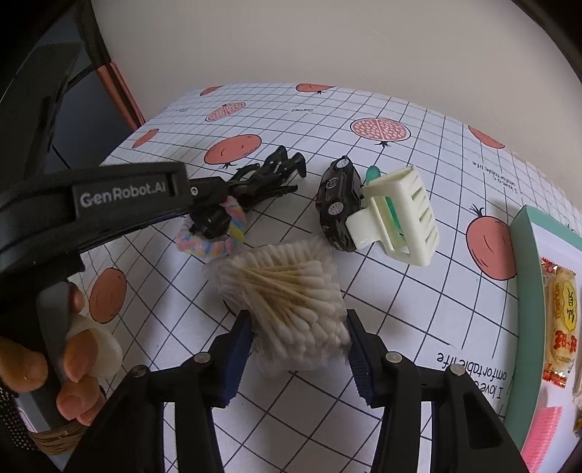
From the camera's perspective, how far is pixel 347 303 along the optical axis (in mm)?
130

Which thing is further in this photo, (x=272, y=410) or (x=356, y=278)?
(x=356, y=278)

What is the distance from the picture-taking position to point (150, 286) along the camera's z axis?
158 millimetres

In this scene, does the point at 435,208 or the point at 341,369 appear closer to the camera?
the point at 341,369

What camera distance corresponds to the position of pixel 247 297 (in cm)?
11.7

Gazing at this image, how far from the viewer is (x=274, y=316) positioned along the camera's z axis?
0.11m

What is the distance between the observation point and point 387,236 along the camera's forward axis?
4.65 inches

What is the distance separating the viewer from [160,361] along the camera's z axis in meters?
0.13

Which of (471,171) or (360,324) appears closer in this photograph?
(360,324)

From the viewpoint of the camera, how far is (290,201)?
177 millimetres

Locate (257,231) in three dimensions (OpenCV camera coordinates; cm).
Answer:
(-2.8, -1.9, 16.7)

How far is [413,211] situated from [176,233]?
0.18m

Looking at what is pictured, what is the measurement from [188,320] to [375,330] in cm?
12.2

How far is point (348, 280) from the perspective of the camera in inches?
5.41

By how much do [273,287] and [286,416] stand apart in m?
0.07

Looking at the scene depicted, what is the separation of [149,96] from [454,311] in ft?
4.39

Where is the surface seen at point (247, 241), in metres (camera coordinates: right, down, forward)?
(-0.035, -0.011, 0.164)

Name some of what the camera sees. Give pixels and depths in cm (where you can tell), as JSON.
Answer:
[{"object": "cotton swab pack", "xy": [287, 302], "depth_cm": 11.1}, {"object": "teal box", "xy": [524, 291]}]
